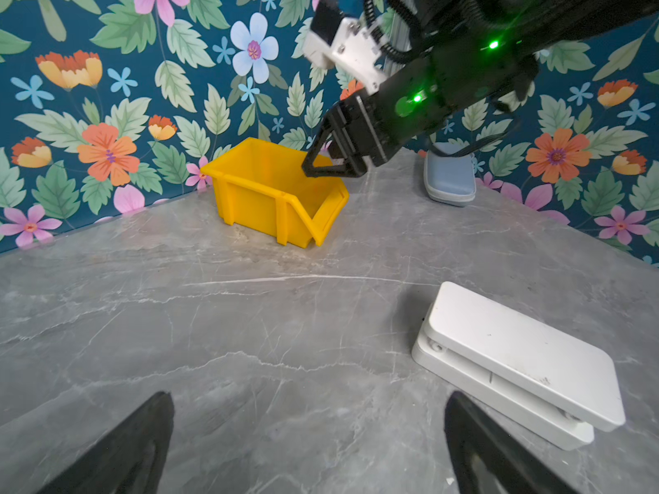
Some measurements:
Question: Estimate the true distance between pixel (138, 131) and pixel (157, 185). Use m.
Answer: approx. 0.080 metres

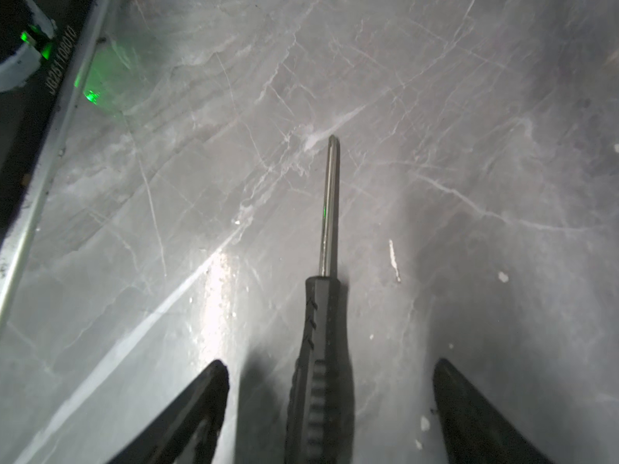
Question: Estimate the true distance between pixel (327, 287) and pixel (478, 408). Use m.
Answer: approx. 0.058 metres

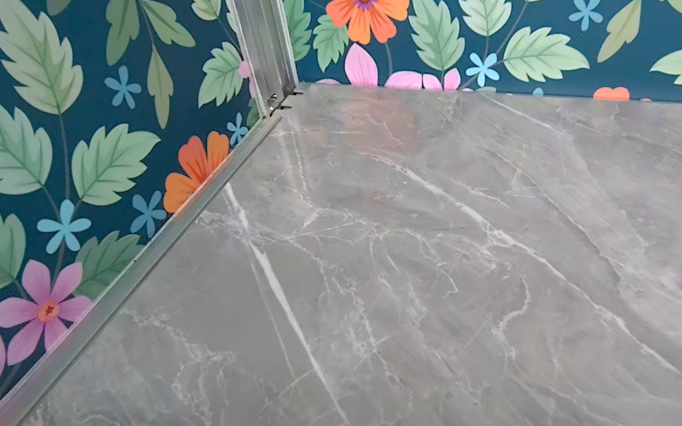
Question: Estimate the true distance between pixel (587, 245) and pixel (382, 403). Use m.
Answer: approx. 0.150 metres

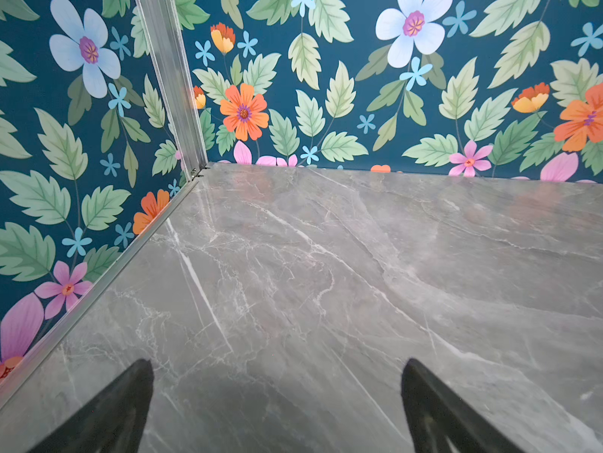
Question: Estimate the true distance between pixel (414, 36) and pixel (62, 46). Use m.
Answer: approx. 0.415 metres

